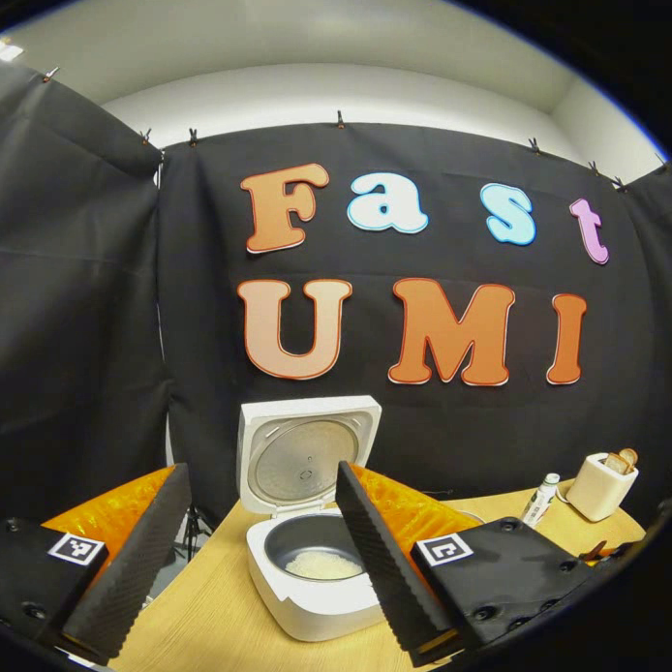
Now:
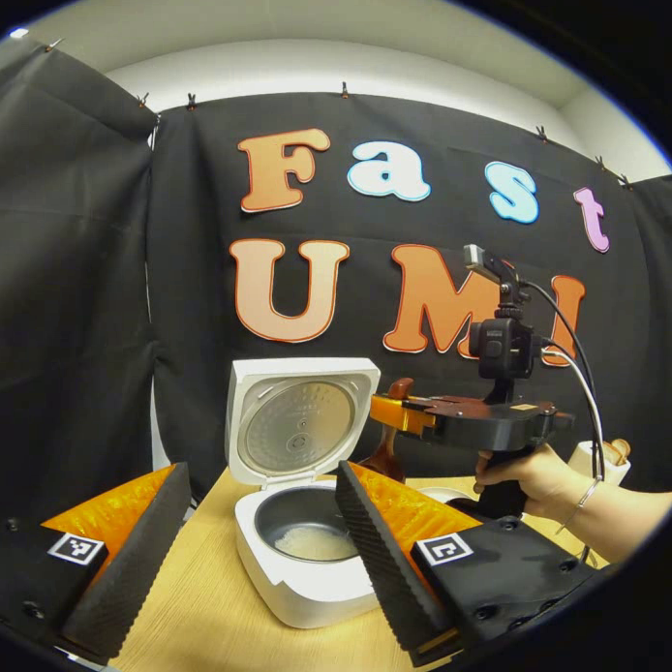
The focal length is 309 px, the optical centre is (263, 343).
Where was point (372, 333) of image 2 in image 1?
[377, 367]
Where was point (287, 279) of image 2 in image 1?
[293, 318]
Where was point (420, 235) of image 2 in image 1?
[420, 268]
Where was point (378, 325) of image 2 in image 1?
[382, 360]
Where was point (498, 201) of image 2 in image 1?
[495, 225]
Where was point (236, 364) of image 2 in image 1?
[244, 407]
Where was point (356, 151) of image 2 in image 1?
[354, 185]
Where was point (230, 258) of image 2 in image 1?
[239, 299]
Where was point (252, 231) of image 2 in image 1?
[258, 272]
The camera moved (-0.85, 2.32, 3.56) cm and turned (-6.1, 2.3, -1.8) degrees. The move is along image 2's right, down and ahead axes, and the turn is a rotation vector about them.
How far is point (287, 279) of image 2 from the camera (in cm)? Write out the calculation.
Match in image 1: (293, 318)
Lens distortion: too large to triangulate
Depth by eye ≈ 76.4 cm
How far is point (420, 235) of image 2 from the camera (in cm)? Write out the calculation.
Match in image 1: (420, 268)
Lens distortion: too large to triangulate
Depth by eye ≈ 65.5 cm
